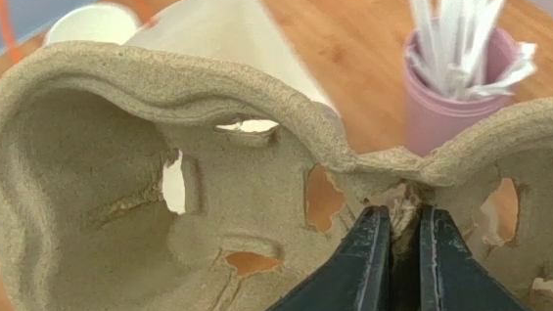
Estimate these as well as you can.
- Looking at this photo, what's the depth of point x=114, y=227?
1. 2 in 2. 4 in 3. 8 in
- 3.
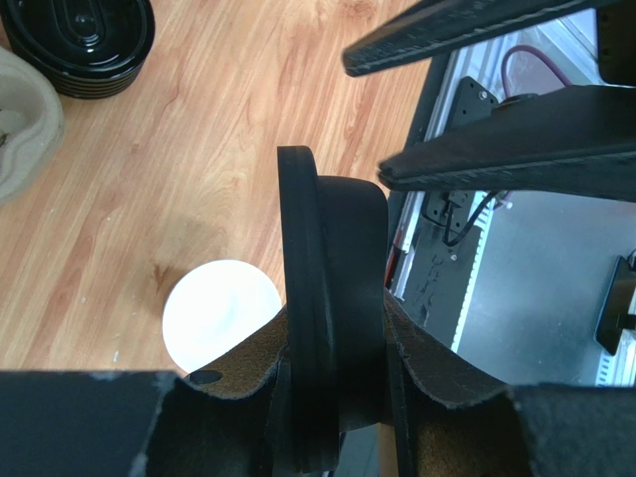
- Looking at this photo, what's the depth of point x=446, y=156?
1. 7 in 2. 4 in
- 2.
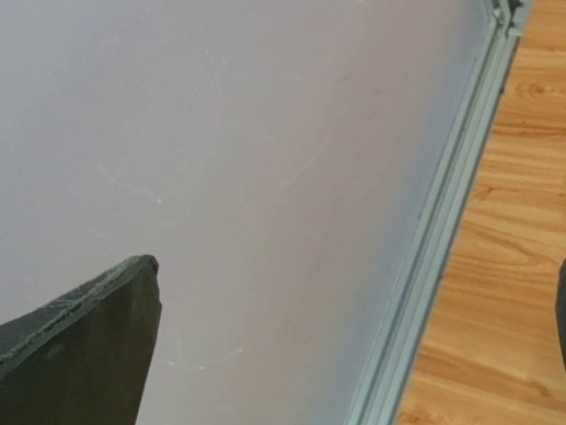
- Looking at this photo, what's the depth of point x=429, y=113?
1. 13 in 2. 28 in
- 2.
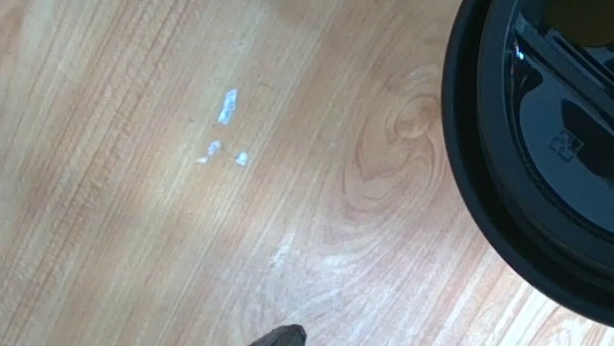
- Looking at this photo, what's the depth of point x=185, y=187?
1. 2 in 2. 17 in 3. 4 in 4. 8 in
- 4.
